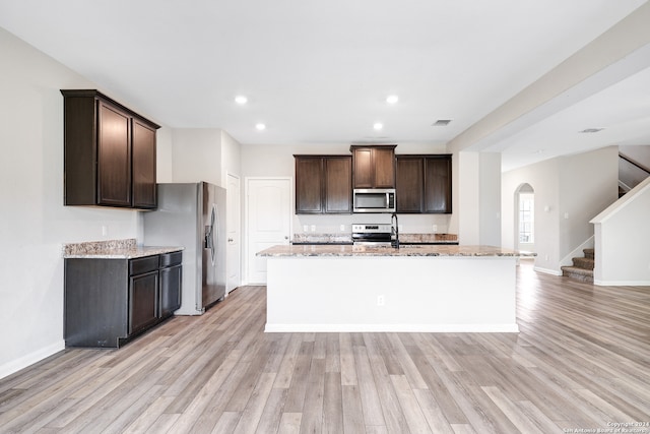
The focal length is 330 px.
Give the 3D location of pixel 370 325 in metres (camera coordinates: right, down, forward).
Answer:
(0.50, 1.21, 3.65)

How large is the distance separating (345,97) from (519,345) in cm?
325

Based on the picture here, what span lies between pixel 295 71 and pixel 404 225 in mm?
3882

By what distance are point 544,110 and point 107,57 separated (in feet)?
14.7

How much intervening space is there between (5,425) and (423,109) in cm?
484

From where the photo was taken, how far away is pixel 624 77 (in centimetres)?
278

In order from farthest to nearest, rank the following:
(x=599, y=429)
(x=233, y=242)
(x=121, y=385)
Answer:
(x=233, y=242), (x=121, y=385), (x=599, y=429)

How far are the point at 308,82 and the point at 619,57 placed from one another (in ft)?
8.65

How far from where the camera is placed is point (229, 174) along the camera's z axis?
18.6ft

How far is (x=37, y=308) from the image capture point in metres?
2.90

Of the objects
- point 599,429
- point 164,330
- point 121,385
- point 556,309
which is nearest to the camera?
point 599,429

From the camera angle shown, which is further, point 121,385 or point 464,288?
point 464,288

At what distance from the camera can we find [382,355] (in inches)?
118

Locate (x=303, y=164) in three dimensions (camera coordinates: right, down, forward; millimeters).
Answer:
(-397, -960, 5961)

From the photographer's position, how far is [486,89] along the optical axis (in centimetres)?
374

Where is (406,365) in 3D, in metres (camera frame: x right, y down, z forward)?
(0.70, 1.26, 2.79)

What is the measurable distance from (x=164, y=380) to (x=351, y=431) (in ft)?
5.06

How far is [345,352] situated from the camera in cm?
309

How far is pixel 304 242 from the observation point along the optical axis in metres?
6.08

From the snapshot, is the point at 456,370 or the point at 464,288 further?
the point at 464,288

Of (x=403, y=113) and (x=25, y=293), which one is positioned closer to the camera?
(x=25, y=293)

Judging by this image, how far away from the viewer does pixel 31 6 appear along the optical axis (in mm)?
2305

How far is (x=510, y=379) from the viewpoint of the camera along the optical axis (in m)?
2.54
